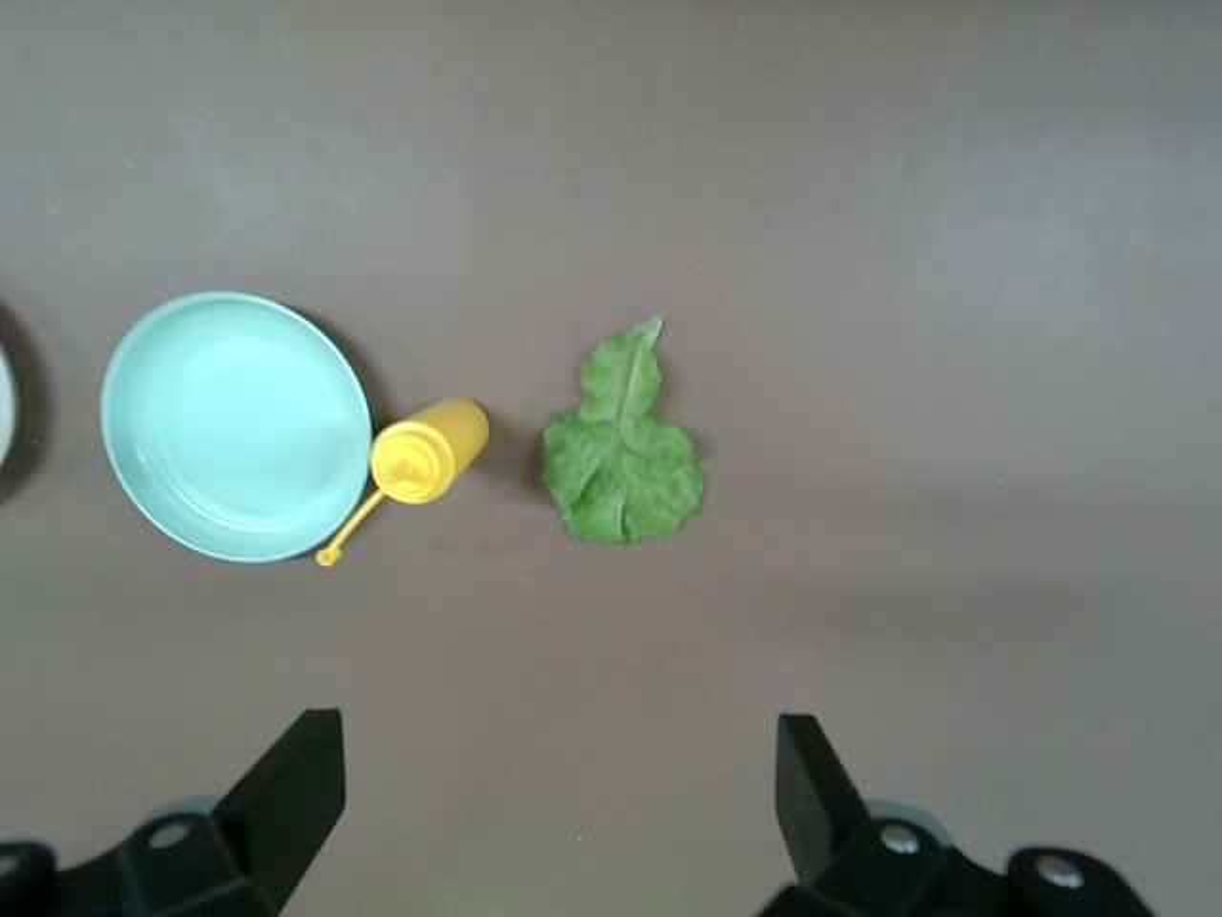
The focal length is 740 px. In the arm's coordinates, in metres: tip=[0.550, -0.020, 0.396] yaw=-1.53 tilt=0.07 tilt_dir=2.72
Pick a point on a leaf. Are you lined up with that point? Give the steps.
Leaf: at (621, 472)
Spot straight below the gripper: (611, 451)
Offset right in the picture ≈ 0.006 m
Offset up in the picture ≈ -0.017 m
Picture right, in the arm's axes = (cos(yaw), sin(yaw)) = (cos(-1.53), sin(-1.53)) = (0.041, -0.999)
Picture up, in the arm's axes = (-sin(yaw), cos(yaw)) = (0.999, 0.041)
Move = offset right × picture right + offset up × picture up = 0.006 × (0.041, -0.999) + (-0.017) × (0.999, 0.041) = (-0.017, -0.007) m
New position = tip + move = (0.550, -0.020) + (-0.017, -0.007) = (0.533, -0.027) m
Length of the move = √((-0.017)² + (-0.007)²) = 0.018 m
Lined up (within 0.02 m)? 0.018 < 0.02, so yes
